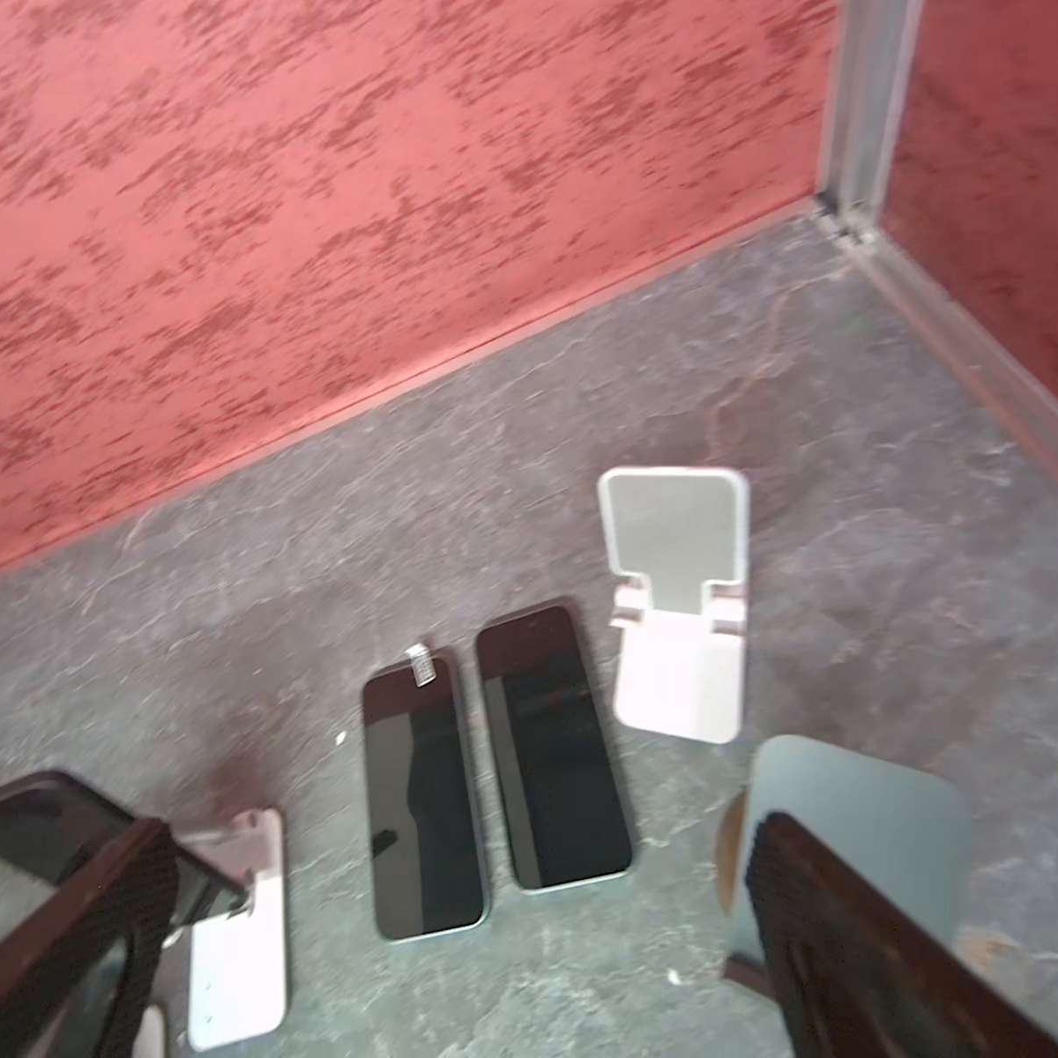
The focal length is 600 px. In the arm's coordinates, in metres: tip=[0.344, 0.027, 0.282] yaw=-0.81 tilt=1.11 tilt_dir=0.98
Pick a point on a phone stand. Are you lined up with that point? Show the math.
Phone stand: pixel (678, 519)
Where the gripper would land if lowered vertically: (664, 916)
Offset right in the image ≈ 0.049 m
Offset up in the image ≈ 0.149 m
Image right, in the arm's axes = (cos(yaw), sin(yaw)) = (cos(-0.81), sin(-0.81)) = (0.689, -0.724)
Image up, in the arm's axes = (-sin(yaw), cos(yaw)) = (0.724, 0.689)
Move = offset right * image right + offset up * image up = 0.049 * (0.689, -0.724) + 0.149 * (0.724, 0.689) = (0.142, 0.067) m
New position = tip + move = (0.344, 0.027) + (0.142, 0.067) = (0.486, 0.094) m
Length of the move = sqrt(0.142^2 + 0.067^2) = 0.157 m
Lined up (within 0.02 m)? 0.157 >= 0.02, so no
